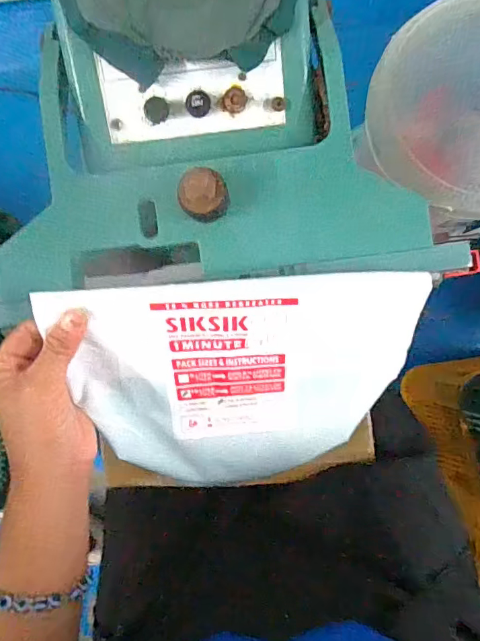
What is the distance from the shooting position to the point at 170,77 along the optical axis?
325mm

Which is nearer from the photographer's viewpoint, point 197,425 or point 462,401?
point 197,425

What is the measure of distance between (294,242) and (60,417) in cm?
19.4

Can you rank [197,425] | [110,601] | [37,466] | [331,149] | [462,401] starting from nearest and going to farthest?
[37,466] → [331,149] → [197,425] → [110,601] → [462,401]

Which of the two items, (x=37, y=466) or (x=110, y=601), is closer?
(x=37, y=466)

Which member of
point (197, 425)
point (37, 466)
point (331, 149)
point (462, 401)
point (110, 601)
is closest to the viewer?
point (37, 466)

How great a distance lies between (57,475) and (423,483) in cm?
36.6

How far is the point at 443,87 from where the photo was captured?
0.70m

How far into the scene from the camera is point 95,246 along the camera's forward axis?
323mm

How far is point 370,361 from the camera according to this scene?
13.06 inches

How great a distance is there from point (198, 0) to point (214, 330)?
0.21 metres

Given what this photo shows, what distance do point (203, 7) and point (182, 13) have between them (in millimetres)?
14

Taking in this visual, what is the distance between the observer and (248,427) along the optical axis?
14.34 inches

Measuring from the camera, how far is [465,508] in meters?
0.79

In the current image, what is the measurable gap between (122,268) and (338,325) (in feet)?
0.58

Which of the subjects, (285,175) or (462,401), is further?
(462,401)

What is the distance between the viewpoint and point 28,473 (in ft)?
0.93

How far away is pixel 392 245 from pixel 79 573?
310mm

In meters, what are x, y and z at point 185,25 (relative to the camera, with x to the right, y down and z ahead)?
(-0.036, -0.195, 0.300)

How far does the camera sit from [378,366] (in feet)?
1.10

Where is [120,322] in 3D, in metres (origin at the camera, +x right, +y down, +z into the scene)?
(-0.080, 0.001, 0.304)

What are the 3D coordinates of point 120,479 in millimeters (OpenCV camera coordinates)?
(-122, 163, 465)

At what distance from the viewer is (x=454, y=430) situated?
0.78 meters
